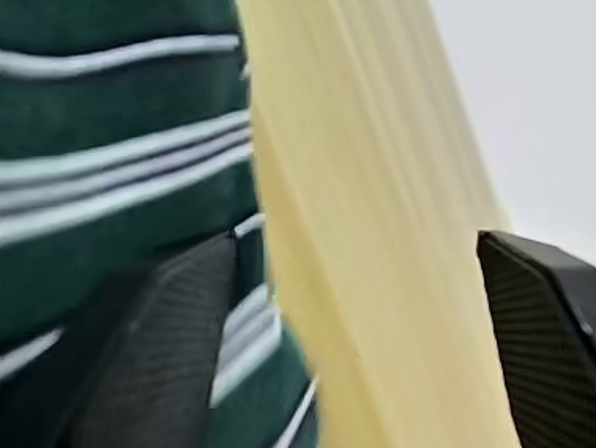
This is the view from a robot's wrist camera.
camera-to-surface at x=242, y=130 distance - 11.9cm.
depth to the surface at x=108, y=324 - 6.7cm.
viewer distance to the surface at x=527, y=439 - 7.5cm.
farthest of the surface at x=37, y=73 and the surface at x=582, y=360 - The surface at x=37, y=73.
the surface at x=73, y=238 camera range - 9.0cm.
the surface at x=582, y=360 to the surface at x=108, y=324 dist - 6.2cm.
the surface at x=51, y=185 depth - 9.2cm.
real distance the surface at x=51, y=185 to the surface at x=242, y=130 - 4.6cm.
